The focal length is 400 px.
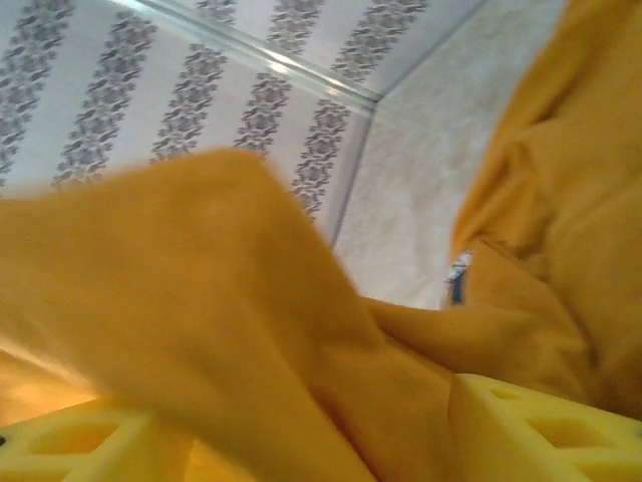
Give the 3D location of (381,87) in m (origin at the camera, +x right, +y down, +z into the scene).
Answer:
(0.120, -0.313, 0.784)

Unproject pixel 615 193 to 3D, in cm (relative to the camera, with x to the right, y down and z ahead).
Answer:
(14.9, -2.6, 19.8)

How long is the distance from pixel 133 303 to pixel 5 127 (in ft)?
2.613

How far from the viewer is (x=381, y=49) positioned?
674 millimetres

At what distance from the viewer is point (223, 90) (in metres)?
0.765

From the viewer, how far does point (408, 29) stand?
606mm

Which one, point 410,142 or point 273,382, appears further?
point 410,142

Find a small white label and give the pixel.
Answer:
(459,271)

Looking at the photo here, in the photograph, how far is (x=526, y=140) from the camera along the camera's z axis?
281 mm

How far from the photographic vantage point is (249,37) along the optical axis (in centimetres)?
75.3

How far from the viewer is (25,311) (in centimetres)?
7.7

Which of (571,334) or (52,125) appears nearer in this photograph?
(571,334)

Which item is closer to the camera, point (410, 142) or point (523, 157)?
point (523, 157)

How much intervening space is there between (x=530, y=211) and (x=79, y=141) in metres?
0.732

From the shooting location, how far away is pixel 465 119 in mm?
421

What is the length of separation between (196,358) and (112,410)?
0.67 inches

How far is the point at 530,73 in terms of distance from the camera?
281mm

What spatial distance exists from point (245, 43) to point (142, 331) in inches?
31.59
